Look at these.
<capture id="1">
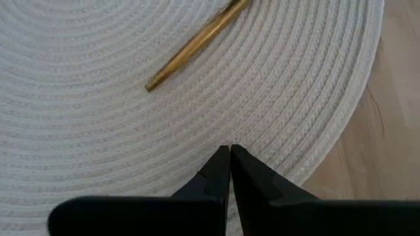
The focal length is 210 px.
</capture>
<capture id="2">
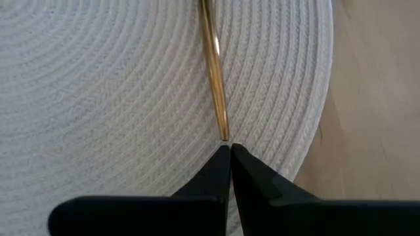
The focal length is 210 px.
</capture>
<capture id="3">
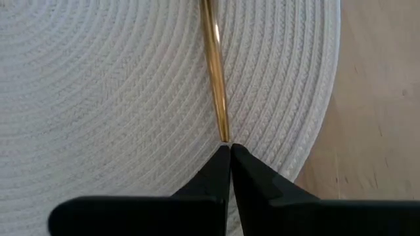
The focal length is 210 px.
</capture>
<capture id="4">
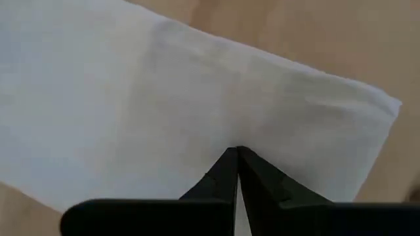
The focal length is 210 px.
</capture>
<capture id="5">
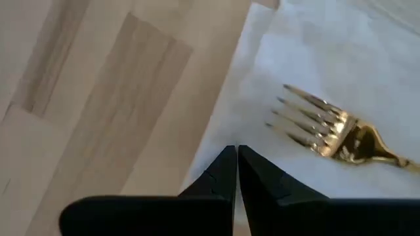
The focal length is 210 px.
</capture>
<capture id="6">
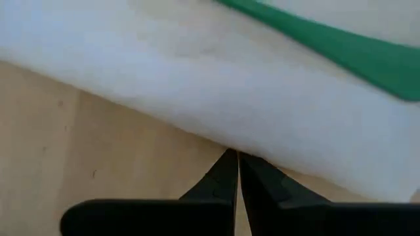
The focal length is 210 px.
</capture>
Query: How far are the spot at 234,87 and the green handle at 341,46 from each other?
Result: ~53 mm
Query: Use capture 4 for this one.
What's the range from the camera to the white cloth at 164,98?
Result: ~109 mm
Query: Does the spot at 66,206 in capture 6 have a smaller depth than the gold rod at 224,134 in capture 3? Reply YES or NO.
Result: NO
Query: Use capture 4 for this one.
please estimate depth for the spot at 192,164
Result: ~112 mm
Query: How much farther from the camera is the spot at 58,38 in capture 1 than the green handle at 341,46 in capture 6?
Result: 30 mm
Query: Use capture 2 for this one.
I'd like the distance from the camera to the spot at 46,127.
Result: ~108 mm
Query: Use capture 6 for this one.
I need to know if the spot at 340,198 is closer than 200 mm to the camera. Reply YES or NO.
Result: YES
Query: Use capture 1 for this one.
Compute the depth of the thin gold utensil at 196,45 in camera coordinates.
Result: ~116 mm
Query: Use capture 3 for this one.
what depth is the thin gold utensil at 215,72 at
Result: ~109 mm
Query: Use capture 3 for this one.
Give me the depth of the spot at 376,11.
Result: ~94 mm
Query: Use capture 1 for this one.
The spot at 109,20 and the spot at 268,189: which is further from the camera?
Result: the spot at 109,20
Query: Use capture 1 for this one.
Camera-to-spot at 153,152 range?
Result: ~115 mm
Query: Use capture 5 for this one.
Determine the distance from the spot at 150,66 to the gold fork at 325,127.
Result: ~101 mm
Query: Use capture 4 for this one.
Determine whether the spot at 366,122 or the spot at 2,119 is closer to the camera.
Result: the spot at 366,122
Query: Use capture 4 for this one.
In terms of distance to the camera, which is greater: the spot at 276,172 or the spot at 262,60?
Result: the spot at 262,60
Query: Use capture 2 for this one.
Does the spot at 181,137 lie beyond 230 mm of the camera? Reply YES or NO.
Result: NO
